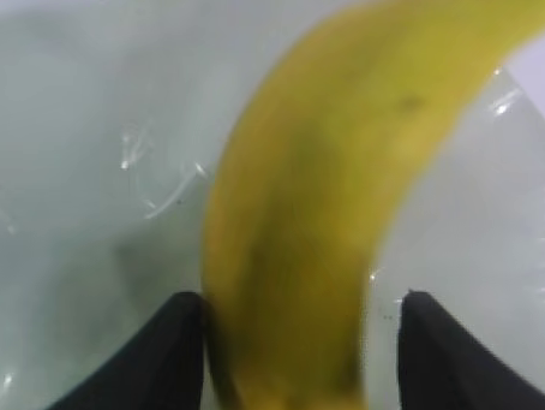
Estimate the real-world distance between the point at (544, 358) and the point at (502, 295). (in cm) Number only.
3.7
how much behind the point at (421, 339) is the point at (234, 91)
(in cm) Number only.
4.7
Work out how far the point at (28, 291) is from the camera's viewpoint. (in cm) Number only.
13.2
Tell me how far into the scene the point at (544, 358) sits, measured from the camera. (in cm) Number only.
21.3
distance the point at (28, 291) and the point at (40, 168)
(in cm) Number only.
2.7
